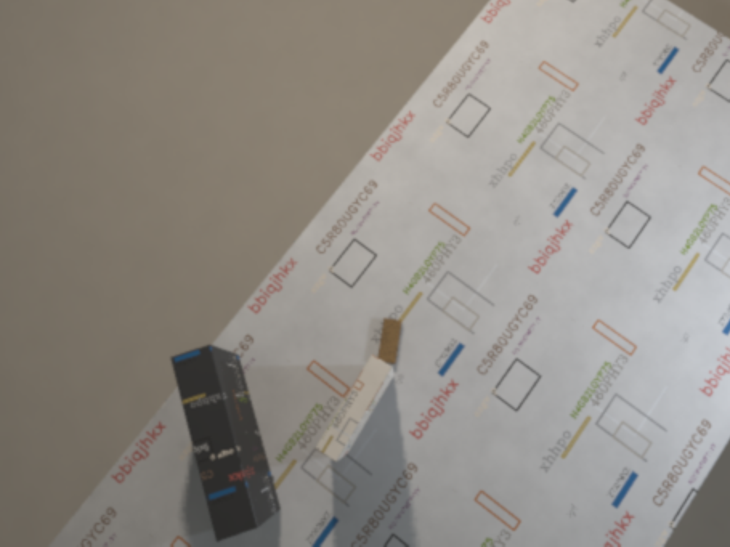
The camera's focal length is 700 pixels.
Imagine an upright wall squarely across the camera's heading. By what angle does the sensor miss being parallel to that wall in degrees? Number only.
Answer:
79
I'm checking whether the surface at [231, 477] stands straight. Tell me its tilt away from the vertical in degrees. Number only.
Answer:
90
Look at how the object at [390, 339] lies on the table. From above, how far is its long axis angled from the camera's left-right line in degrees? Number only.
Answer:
81
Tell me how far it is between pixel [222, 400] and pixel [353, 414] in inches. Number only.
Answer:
6
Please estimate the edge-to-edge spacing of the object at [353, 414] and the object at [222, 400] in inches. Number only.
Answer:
3
